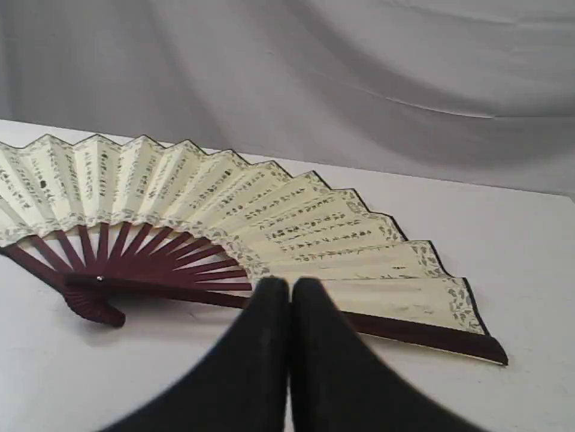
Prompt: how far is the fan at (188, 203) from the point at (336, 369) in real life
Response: 0.481m.

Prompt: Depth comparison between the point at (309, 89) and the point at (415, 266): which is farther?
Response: The point at (309, 89).

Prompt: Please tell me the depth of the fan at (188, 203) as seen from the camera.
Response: 0.545m.

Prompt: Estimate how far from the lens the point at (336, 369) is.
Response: 0.077m.

